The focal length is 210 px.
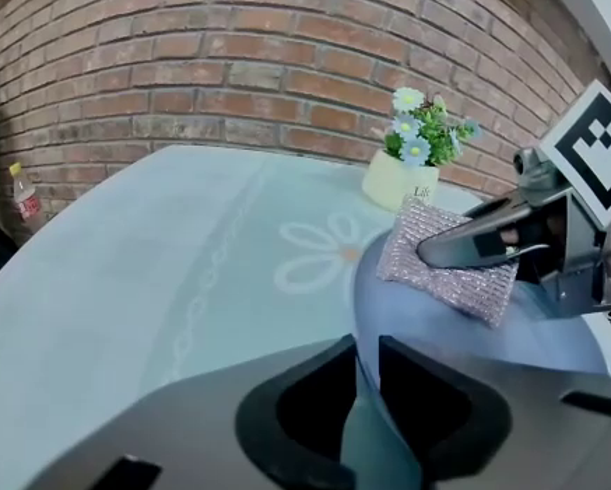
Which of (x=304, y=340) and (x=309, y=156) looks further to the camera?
(x=309, y=156)

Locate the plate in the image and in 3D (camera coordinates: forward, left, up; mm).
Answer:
(476, 336), at (117, -122, -72)

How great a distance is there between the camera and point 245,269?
17.7cm

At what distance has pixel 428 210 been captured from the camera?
16.3 centimetres

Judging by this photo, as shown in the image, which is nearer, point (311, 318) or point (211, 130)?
point (311, 318)

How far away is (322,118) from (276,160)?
136mm

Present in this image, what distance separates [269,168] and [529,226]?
372mm

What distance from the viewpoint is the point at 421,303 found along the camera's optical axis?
152 mm

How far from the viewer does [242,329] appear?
13.5cm

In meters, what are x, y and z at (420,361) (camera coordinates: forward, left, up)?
(0.068, -0.042, -0.047)

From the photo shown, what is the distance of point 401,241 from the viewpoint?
177 mm

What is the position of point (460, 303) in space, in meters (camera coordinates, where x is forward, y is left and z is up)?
(0.142, -0.127, -0.051)

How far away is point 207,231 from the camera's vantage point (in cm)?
21.1

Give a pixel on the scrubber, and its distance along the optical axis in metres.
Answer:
(470, 290), 0.137 metres

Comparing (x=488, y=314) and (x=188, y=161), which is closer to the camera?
(x=488, y=314)

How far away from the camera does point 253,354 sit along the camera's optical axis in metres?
0.122

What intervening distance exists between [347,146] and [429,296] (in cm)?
39.4

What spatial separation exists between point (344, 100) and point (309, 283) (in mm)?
403

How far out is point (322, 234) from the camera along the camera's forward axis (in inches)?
8.89
